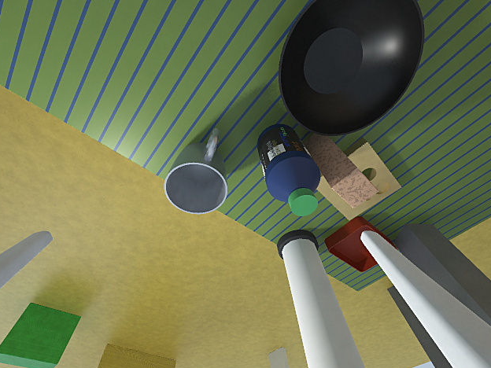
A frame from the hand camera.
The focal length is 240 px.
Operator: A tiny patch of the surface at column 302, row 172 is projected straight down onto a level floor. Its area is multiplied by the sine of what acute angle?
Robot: approximately 33°
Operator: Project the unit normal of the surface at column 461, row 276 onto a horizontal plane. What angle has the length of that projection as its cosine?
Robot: approximately 0°
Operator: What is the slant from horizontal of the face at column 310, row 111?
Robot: approximately 46°
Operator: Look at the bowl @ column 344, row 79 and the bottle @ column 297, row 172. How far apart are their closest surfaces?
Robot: approximately 18 mm
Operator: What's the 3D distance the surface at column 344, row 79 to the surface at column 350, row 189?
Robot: approximately 169 mm
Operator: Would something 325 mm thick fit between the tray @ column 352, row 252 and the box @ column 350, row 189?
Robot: no
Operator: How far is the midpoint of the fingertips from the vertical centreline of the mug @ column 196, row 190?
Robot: approximately 144 mm
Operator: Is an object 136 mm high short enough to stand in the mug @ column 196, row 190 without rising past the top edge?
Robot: no
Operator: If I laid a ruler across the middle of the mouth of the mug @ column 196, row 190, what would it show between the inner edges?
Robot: approximately 86 mm
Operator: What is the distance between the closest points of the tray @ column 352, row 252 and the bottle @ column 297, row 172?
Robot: approximately 216 mm
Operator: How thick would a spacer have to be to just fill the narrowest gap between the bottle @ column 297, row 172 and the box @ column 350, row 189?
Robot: approximately 8 mm
